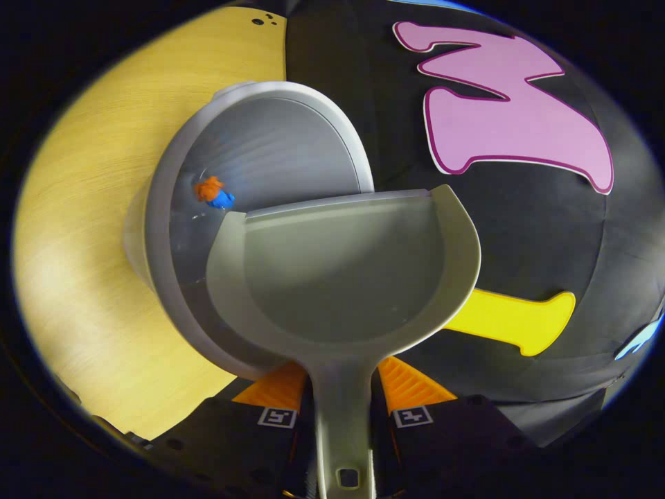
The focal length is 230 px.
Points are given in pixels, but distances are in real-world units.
how far is it the spot at pixel (492, 251) to the spot at pixel (423, 186)
193 mm

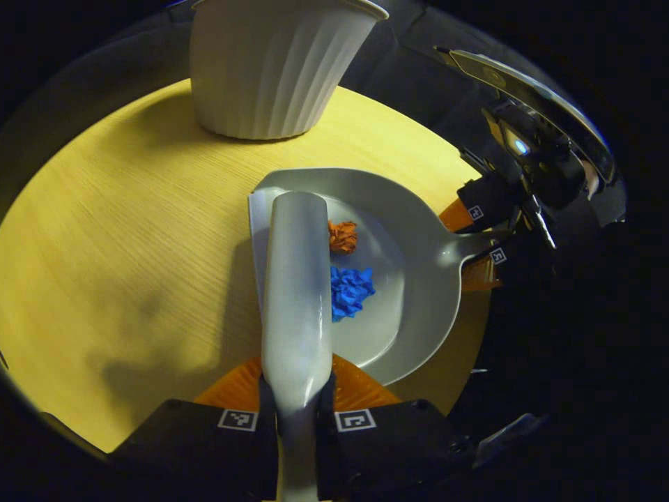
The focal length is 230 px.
how far is it the spot at pixel (431, 141) to the spot at pixel (283, 408)
497 mm

